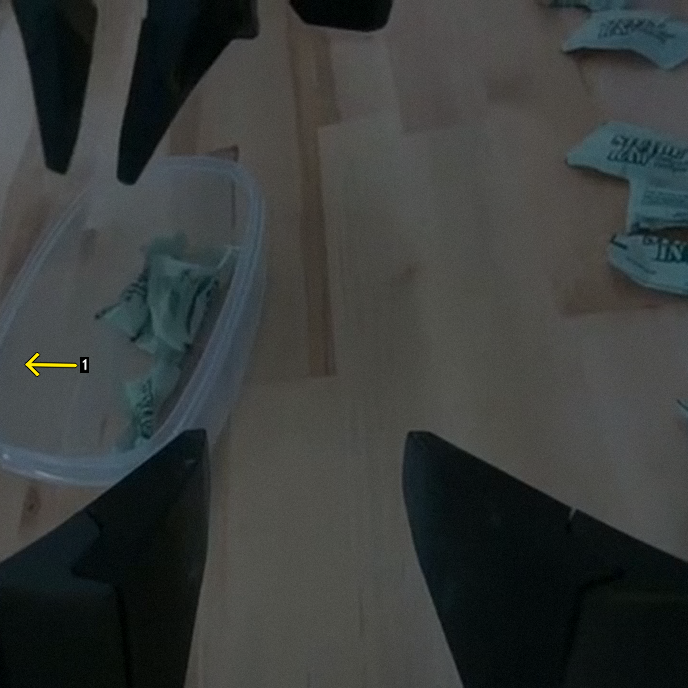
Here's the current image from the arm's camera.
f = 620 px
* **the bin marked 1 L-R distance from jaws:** Left by 4.6in
